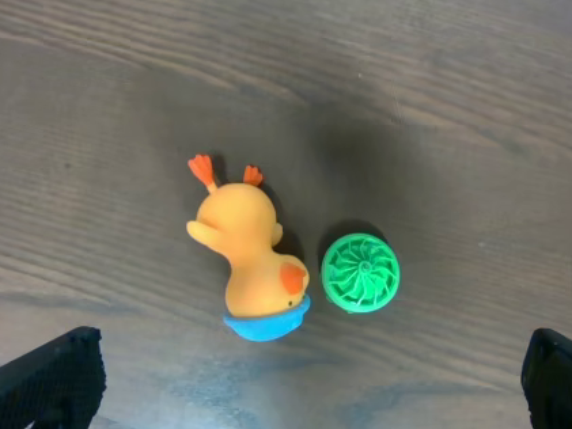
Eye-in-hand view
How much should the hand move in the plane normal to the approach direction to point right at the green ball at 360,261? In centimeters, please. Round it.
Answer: 3 centimeters to the right, then 9 centimeters down
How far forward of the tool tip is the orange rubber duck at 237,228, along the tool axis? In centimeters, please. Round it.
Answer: 16 centimeters
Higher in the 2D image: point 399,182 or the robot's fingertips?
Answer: point 399,182
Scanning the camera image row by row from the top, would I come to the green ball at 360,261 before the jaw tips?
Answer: yes
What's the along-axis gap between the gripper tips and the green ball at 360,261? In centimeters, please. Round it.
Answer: 17 centimeters
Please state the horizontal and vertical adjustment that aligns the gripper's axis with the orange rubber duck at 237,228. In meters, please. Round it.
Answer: 0.04 meters to the left, then 0.07 meters down
